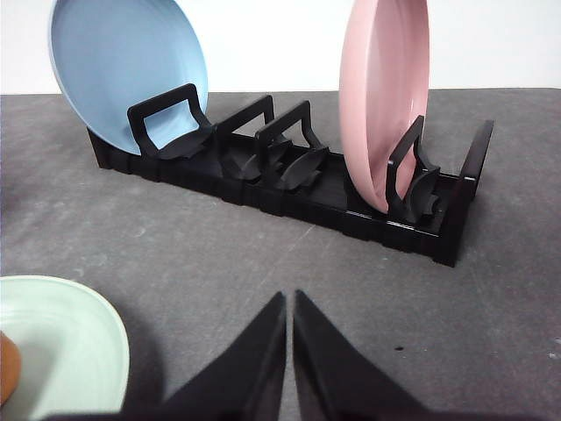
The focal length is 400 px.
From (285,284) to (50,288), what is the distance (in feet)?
0.529

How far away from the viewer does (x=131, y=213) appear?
38.5cm

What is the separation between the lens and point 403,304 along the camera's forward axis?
0.916ft

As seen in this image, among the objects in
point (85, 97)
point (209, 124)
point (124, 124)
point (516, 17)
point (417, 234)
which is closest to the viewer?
point (417, 234)

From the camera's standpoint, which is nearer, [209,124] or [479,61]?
[209,124]

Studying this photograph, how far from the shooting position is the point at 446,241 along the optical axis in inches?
12.06

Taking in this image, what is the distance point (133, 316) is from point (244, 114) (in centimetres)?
21.9

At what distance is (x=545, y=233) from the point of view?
0.342m

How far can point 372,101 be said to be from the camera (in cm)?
34.6

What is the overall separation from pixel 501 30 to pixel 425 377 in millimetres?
606

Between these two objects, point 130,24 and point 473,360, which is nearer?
point 473,360

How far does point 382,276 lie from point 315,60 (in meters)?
0.480

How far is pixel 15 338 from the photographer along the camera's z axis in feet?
0.842

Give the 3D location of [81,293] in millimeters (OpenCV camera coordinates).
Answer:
(-136, 55, 262)

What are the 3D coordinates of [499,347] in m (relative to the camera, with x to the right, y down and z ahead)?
(0.131, 0.086, 0.247)

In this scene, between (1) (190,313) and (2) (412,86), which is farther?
(2) (412,86)

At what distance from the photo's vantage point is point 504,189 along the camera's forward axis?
40.4 centimetres

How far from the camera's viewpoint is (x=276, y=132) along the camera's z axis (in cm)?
37.6

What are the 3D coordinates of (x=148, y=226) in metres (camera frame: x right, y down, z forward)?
(-0.129, 0.016, 0.367)

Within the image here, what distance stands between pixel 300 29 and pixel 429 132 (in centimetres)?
27.9

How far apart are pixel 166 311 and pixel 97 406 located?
0.075m

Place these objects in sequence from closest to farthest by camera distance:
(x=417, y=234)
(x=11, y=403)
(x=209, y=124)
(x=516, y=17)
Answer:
(x=11, y=403), (x=417, y=234), (x=209, y=124), (x=516, y=17)

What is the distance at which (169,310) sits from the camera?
0.920 ft
